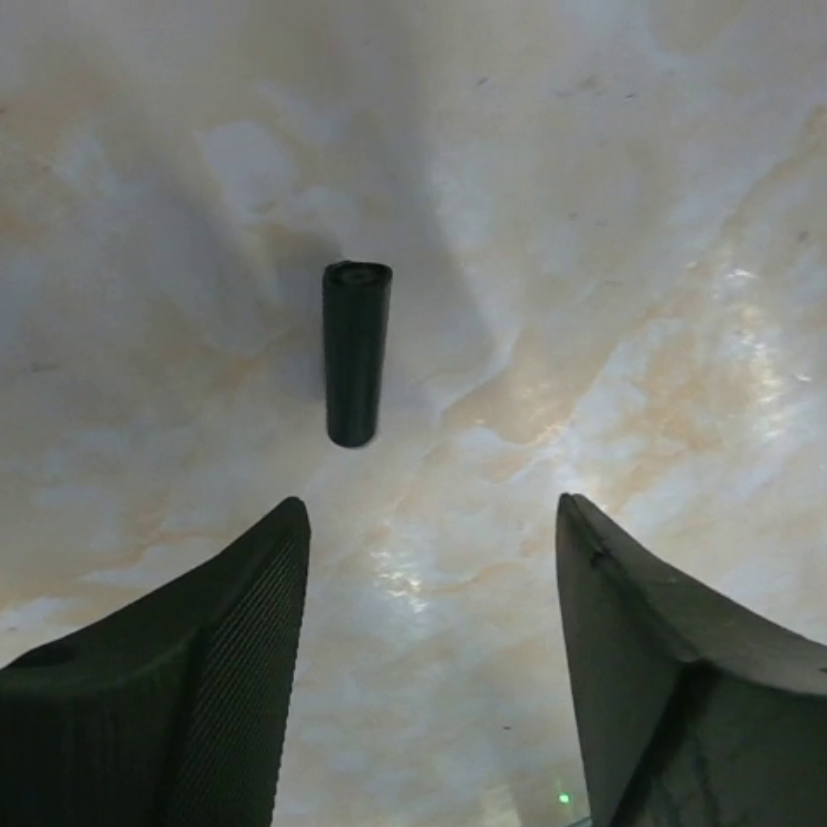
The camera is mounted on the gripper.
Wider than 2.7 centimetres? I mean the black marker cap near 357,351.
No.
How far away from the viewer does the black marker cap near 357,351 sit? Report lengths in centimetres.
14.3
